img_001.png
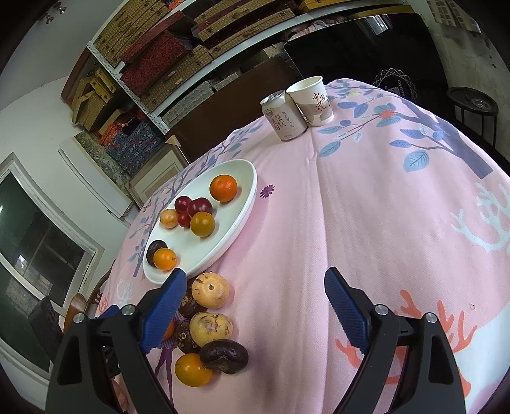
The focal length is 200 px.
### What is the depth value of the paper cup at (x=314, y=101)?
~28.6 centimeters

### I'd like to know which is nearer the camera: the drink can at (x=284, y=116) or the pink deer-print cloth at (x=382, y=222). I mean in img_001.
the pink deer-print cloth

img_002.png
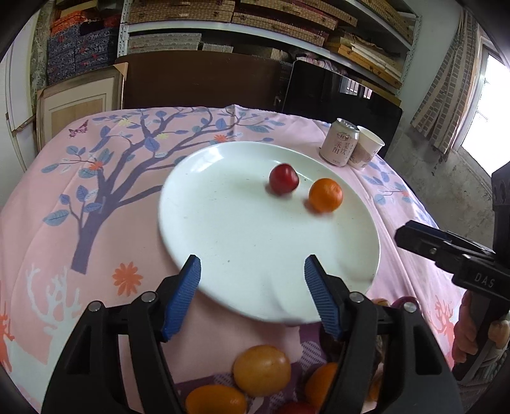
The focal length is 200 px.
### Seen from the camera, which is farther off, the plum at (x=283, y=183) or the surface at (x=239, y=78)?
the surface at (x=239, y=78)

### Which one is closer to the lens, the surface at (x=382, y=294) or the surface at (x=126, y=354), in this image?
the surface at (x=126, y=354)

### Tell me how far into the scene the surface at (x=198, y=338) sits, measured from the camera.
~12.9 centimeters

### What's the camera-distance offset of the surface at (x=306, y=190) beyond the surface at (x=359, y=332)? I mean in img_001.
~17.6 centimeters

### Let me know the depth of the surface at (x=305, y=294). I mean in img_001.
~15.8 centimeters

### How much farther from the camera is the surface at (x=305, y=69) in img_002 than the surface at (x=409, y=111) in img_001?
61.5 centimeters

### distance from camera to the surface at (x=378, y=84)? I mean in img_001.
~72.1 centimeters

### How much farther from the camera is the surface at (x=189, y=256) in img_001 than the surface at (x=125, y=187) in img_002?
7.3 centimeters

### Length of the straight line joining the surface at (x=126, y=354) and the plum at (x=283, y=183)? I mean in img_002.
~24.6 centimeters

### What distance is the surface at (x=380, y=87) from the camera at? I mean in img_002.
~103.0 centimeters

